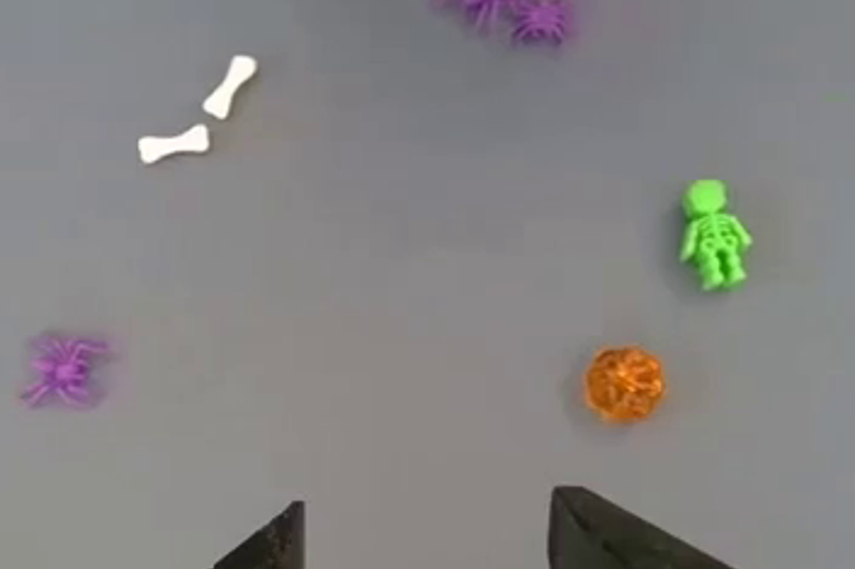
(1) Stitching this image onto the right end of a panorama, would the green skeleton located at (x=715, y=234) sit nearer the stitch line than the far edge?
A) yes
B) no
Solution: B
(2) If your eyes travel down the frame, which of the green skeleton located at (x=715, y=234) or the orange pumpkin located at (x=625, y=382) is the final one they meet?
A) the green skeleton
B) the orange pumpkin
Solution: B
